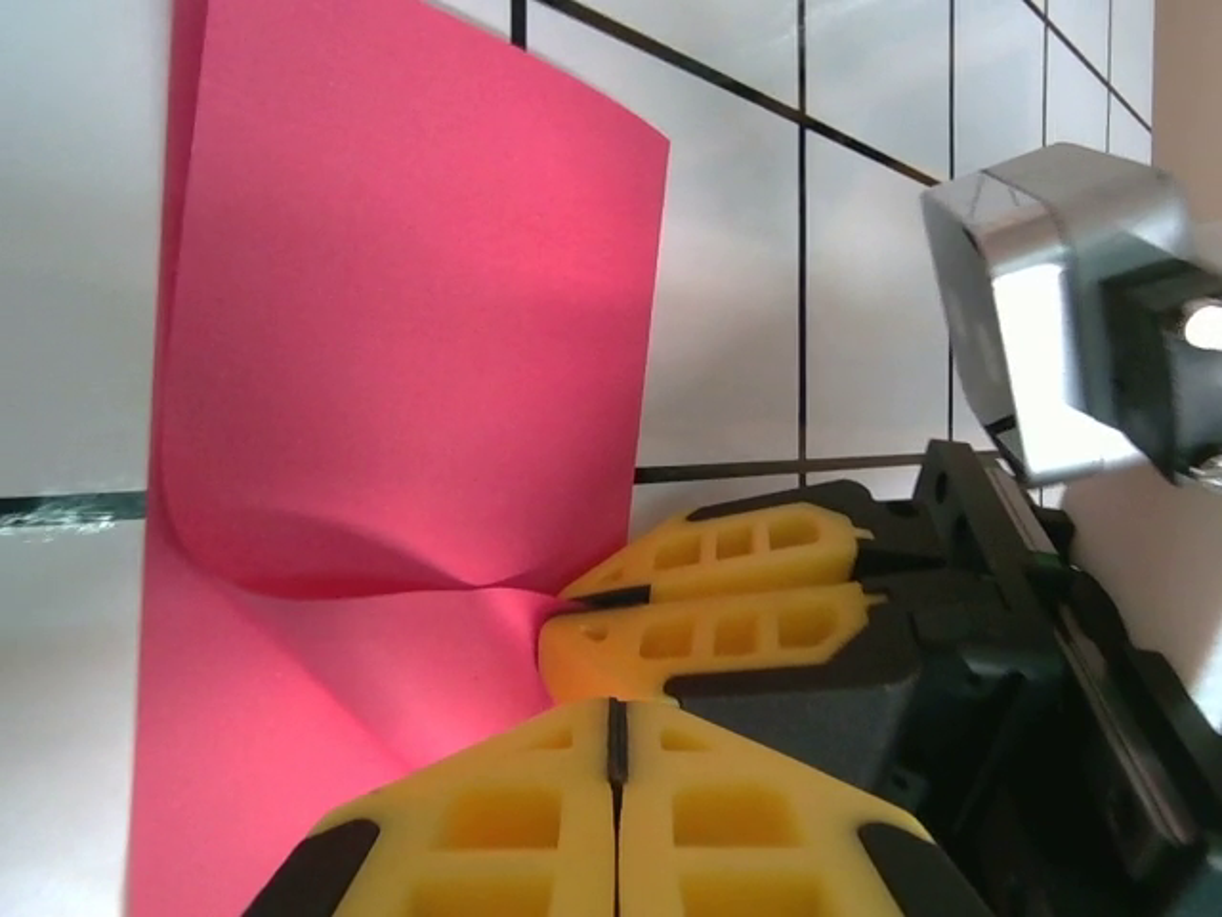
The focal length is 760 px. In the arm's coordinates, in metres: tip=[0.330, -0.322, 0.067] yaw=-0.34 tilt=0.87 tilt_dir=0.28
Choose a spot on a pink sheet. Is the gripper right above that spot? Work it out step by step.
Pink sheet: at (409, 266)
Where the gripper would land: (393, 653)
Offset right in the image ~ 0.002 m
Offset up in the image ~ 0.070 m
Image right, in the arm's axes = (cos(yaw), sin(yaw)) = (cos(-0.34), sin(-0.34)) = (0.943, -0.333)
Image up, in the arm's axes = (-sin(yaw), cos(yaw)) = (0.333, 0.943)
Move = offset right * image right + offset up * image up = 0.002 * (0.943, -0.333) + 0.070 * (0.333, 0.943) = (0.025, 0.065) m
Target = tip + move = (0.330, -0.322) + (0.025, 0.065) = (0.355, -0.257) m
Length of the move = sqrt(0.025**2 + 0.065**2) = 0.070 m
Lined up (within 0.02 m)? 0.070 >= 0.02, so no
